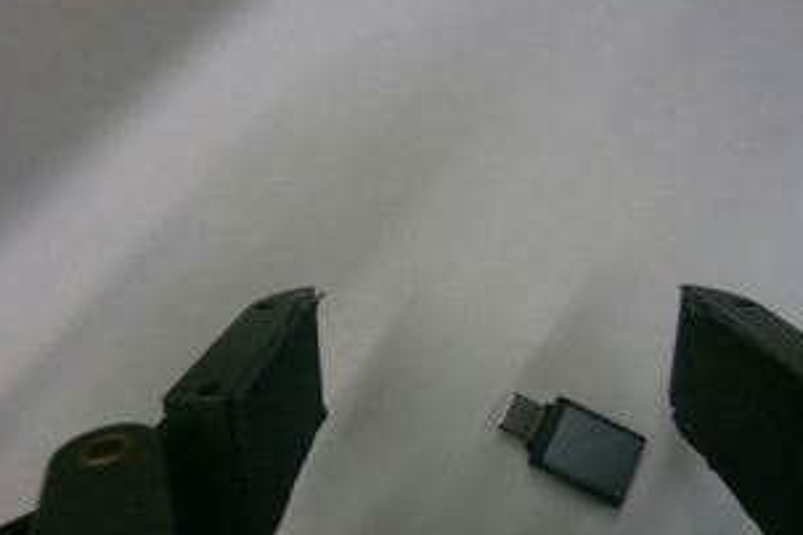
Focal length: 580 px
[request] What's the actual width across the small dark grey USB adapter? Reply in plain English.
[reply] It's about 0.5 inches across.
